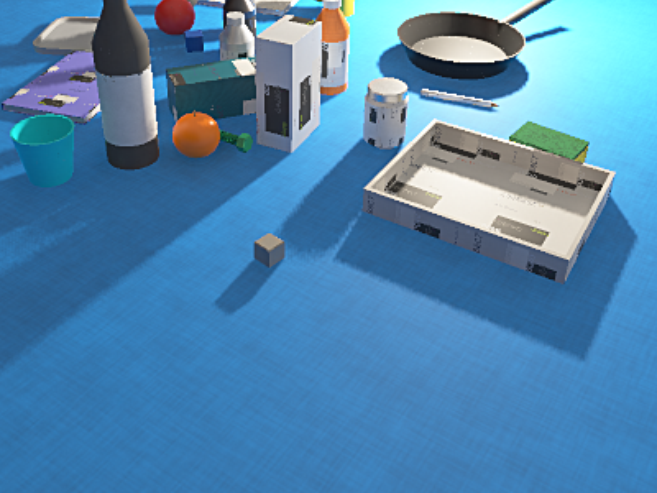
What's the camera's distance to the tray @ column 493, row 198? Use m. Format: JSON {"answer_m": 1.10}
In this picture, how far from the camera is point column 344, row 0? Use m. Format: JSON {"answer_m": 1.59}
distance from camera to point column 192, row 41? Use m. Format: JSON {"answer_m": 1.45}
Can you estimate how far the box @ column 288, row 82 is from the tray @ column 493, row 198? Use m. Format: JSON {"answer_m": 0.33}
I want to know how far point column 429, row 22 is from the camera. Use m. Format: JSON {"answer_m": 1.53}
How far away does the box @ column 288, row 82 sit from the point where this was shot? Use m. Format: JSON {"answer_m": 1.11}
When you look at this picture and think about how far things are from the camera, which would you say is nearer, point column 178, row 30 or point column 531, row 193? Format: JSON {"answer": "point column 531, row 193"}
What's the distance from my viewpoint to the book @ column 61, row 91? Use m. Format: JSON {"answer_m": 1.29}
